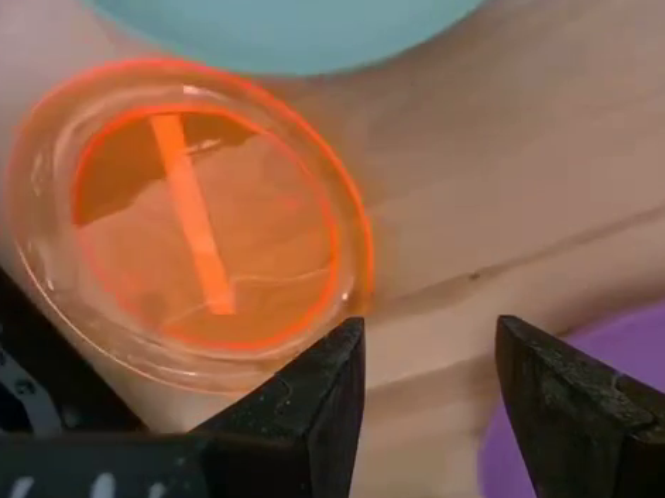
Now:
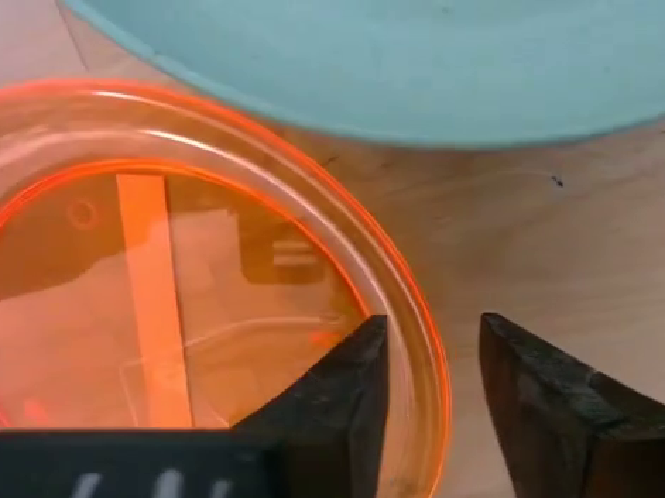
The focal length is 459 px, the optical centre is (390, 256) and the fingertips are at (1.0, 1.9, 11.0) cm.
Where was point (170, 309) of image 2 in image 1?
[203, 218]
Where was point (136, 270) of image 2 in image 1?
[175, 190]
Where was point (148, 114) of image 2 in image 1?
[161, 77]
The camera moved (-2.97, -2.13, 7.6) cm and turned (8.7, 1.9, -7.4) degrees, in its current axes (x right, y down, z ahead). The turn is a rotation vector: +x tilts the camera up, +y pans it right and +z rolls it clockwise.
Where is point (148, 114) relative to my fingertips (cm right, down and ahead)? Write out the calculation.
Same point in image 1: (161, 77)
Lens distortion: small
Corrected for the turn = (161, 77) rotated by (-8.7, -1.9, 7.4) degrees = (174, 124)
Shift in x = 174 − 148 = 26 px
Pixels from centre = 174 − 390 = -216 px
Depth = (focal length × move right − pixels from centre × move ahead) ÷ shift = (459 × (-2.97) − (-216) × 7.6) ÷ 26 = (-1363.23 − (-1641.6)) ÷ 26 = 278.37 ÷ 26 = 10.7 cm
Right of the camera = (x − centre x) × depth ÷ focal length = (148 − 390) × 10.7 ÷ 459 = -5.6 cm
Down from the camera = (y − centre y) × depth ÷ focal length = (114 − 256) × 10.7 ÷ 459 = -3.3 cm
Offset = (right, down, depth) − fingertips = (-5.6, -3.3, 10.7) − (1.0, 1.9, 11.0) = (-6.6, -5.2, -0.3) cm
Would closing now pinch that exact spot? no
